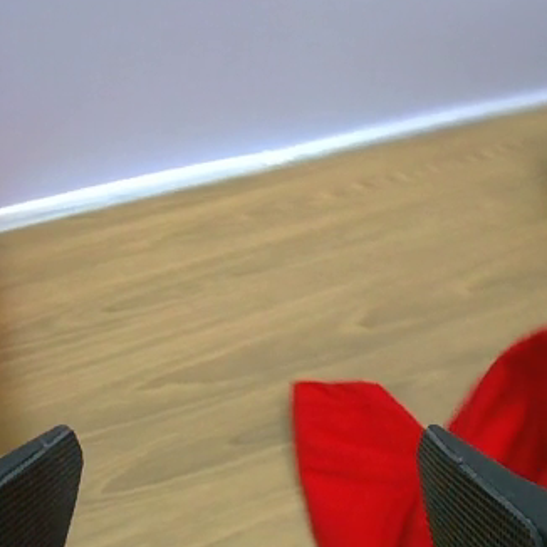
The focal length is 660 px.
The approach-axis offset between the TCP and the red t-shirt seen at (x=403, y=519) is 11.7 cm.
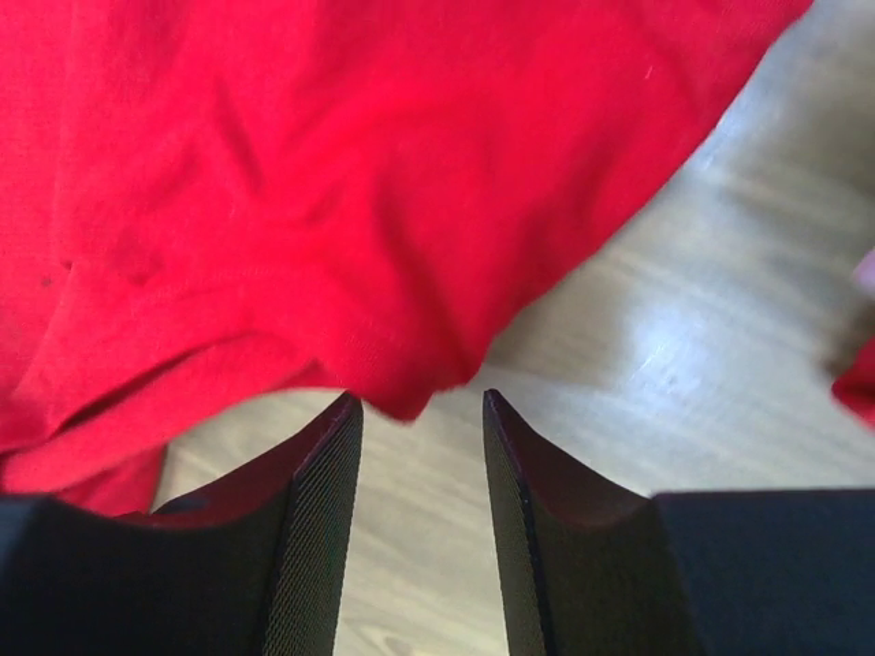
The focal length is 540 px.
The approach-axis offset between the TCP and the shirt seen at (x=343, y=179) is 4.3 cm.
